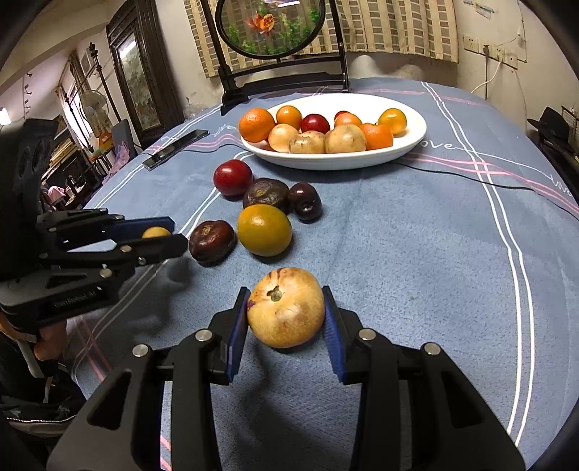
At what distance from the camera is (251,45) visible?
436mm

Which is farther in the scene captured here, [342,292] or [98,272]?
[342,292]

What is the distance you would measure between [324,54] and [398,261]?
112.4 centimetres

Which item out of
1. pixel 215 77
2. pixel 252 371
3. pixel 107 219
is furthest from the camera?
pixel 215 77

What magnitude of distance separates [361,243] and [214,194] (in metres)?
0.18

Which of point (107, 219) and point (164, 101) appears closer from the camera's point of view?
point (107, 219)

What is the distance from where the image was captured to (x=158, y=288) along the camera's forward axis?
16.8 centimetres

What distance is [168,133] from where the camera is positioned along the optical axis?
0.50 meters

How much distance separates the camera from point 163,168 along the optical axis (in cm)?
35.7

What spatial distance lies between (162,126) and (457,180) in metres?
1.82

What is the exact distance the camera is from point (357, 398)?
89 millimetres

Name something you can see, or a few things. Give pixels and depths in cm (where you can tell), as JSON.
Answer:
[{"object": "pale striped fruit", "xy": [286, 307], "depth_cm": 9.3}, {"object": "yellow fruit", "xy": [156, 232]}]

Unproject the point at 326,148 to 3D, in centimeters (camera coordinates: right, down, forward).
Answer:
(4.1, -8.9, 21.2)

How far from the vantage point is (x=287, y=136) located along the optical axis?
9.67 inches

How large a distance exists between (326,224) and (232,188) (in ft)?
0.35

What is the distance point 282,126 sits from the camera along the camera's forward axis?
249 mm

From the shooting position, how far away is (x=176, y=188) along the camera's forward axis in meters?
0.28

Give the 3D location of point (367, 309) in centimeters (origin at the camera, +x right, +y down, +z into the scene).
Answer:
(4.9, 4.4, 12.3)
